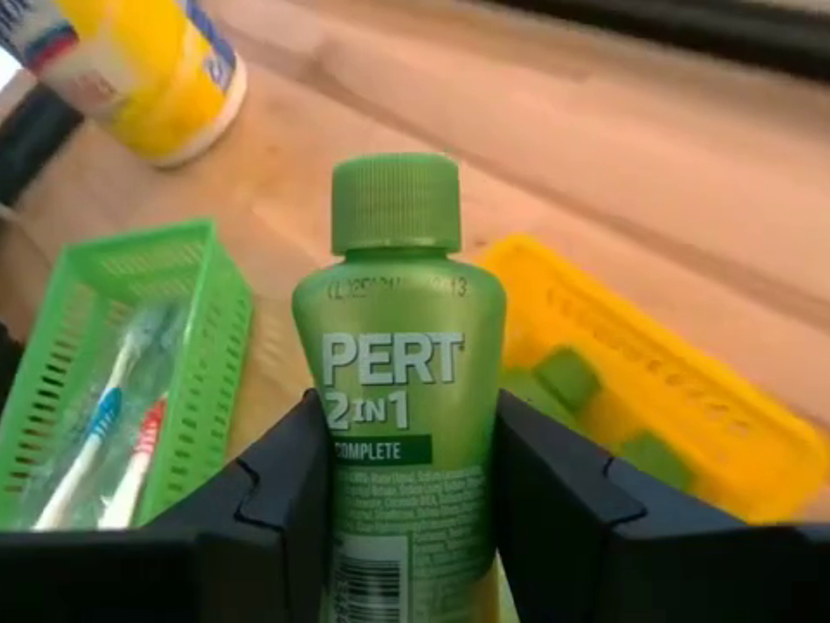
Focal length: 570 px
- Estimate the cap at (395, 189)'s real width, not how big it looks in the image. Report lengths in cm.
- Just about 1.5 centimeters.
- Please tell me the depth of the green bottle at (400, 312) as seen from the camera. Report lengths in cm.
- Looks like 8.5 centimeters.
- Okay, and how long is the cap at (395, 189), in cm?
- I'd say 2.1 centimeters.
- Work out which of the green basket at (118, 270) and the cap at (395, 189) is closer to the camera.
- The cap is the nearer one.
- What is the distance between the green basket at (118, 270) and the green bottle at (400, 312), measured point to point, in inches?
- Looks like 10.8 inches.
